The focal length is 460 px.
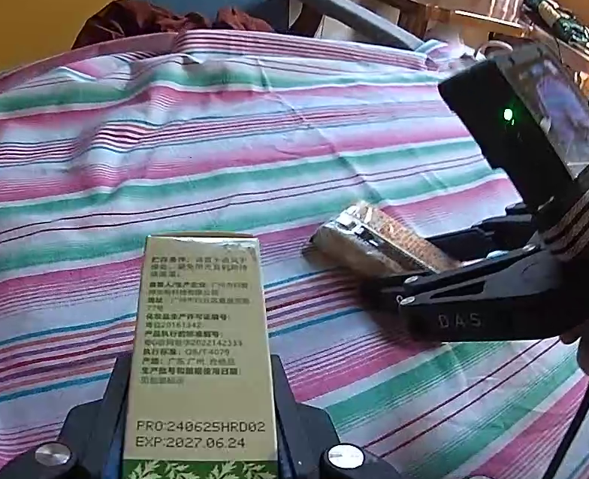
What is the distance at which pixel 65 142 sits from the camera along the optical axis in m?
0.310

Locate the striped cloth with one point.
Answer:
(64, 201)

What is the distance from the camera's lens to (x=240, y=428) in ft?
0.276

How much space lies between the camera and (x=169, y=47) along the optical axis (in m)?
0.435

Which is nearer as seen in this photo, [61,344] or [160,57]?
[61,344]

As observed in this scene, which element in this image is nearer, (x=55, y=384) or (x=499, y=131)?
(x=499, y=131)

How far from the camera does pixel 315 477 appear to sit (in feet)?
0.245

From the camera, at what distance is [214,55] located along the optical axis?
444 mm

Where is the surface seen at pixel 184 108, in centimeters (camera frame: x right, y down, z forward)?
(-9.1, -11.2, 37.4)

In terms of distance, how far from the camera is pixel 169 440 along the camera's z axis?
80 millimetres

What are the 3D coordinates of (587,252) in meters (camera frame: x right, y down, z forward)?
(0.105, 0.004, 0.139)

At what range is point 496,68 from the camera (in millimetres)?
144

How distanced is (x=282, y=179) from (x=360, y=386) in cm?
16.8

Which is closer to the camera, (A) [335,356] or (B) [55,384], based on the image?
(B) [55,384]

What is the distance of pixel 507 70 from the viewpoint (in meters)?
0.147

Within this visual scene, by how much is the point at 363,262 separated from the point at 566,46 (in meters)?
1.696

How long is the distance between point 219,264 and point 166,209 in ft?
0.588

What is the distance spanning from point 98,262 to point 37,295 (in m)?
0.040

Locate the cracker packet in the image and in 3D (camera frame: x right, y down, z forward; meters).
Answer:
(373,238), at (0.047, 0.000, 0.272)
